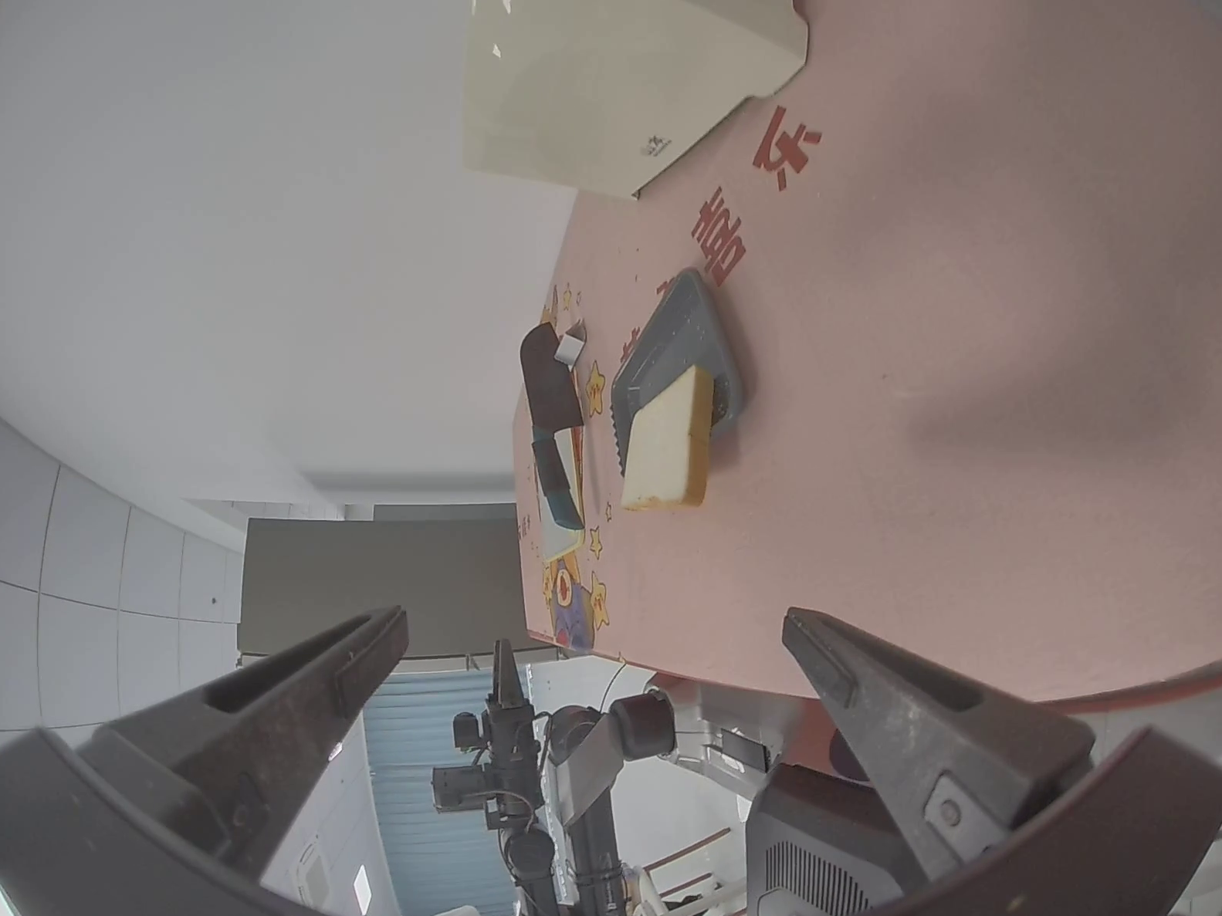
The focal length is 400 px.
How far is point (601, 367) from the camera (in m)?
0.433
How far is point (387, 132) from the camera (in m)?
0.396
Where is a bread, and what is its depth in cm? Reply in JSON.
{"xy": [668, 434], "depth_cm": 23.8}
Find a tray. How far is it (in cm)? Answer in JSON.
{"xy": [683, 335], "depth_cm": 26.9}
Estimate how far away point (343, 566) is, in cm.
114.8
